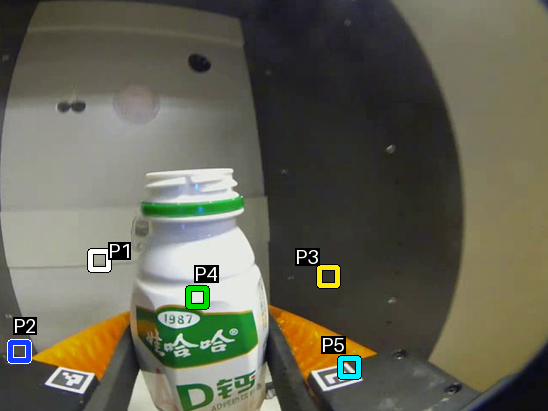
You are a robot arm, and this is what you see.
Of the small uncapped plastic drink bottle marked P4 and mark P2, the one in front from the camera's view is the small uncapped plastic drink bottle marked P4.
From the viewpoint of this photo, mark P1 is twenty-six centimetres away.
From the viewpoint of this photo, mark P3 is thirty-one centimetres away.
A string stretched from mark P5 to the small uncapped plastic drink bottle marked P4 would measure six centimetres.
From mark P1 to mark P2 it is seventeen centimetres.
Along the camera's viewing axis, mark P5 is eight centimetres out.
